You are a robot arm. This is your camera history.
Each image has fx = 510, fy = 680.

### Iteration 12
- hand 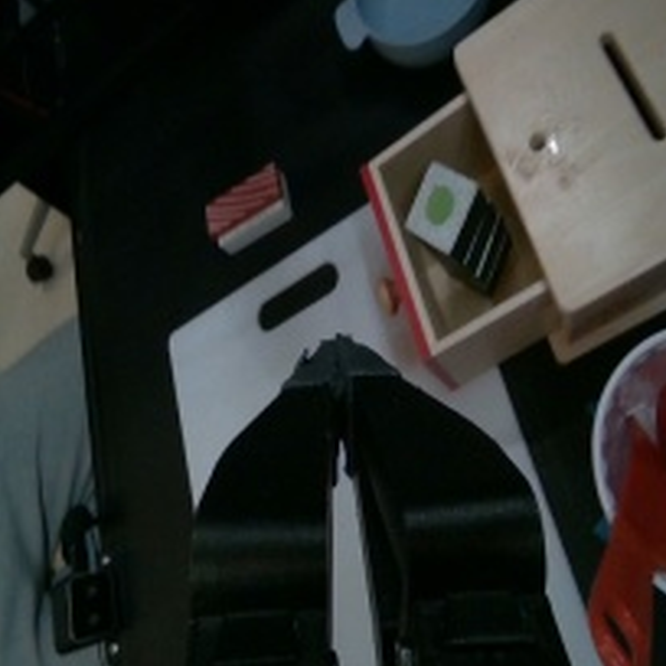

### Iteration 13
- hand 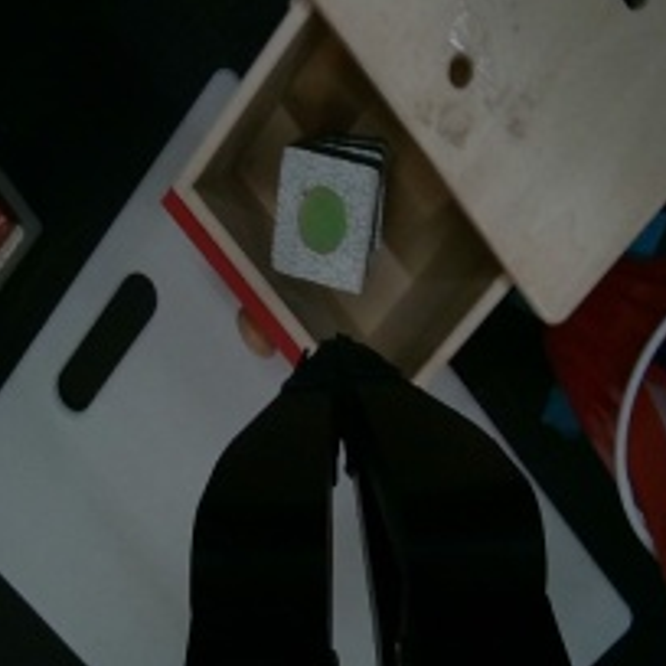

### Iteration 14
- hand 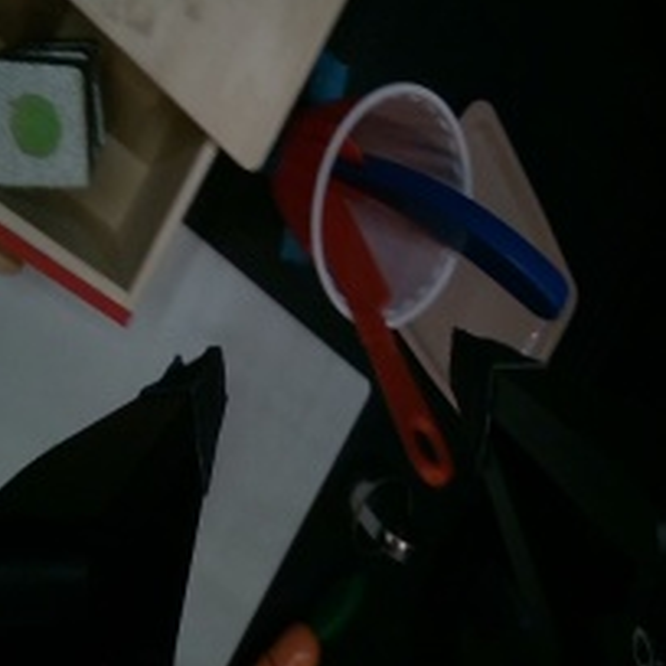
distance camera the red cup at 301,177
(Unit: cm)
Maybe 29.2cm.
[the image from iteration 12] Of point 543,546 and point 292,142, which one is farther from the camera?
Point 292,142 is more distant.
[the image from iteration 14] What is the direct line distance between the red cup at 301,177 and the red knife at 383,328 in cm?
I'd say 8.2cm.
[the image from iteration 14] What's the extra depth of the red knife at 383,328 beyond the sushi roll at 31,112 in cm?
About 5.3cm.
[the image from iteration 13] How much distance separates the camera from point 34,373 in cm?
Its depth is about 30.3cm.
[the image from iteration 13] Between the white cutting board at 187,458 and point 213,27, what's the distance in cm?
Roughly 19.1cm in a straight line.
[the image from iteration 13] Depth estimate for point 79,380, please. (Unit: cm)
Point 79,380 sits about 30.5cm away.
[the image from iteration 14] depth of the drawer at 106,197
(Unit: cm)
Looks like 31.6cm.
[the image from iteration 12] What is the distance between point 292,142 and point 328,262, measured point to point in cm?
Best guess: 9.3cm.
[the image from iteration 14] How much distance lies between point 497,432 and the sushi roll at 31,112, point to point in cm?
Just about 21.5cm.
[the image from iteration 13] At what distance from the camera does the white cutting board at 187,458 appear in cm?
Roughly 31.9cm from the viewpoint.
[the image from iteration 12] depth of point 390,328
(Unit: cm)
The camera is 39.7cm from point 390,328.
